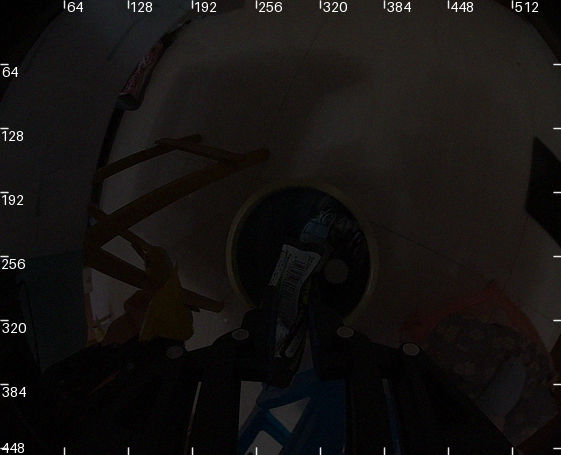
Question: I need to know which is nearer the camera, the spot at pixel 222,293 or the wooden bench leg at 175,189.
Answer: The wooden bench leg at 175,189.

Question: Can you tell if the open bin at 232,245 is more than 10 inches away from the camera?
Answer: Yes.

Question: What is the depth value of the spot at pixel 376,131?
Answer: About 20 inches.

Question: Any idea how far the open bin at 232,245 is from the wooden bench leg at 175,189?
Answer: About 7 inches.

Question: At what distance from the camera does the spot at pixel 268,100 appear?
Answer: About 25 inches.

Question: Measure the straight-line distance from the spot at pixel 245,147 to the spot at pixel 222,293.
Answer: About 21 inches.

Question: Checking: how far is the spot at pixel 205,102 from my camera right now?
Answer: About 29 inches.

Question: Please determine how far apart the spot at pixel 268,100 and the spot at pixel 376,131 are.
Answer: About 15 inches.

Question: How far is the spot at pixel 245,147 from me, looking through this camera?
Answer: About 26 inches.

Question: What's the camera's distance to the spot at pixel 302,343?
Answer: About 4 inches.

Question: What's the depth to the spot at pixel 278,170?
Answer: About 25 inches.

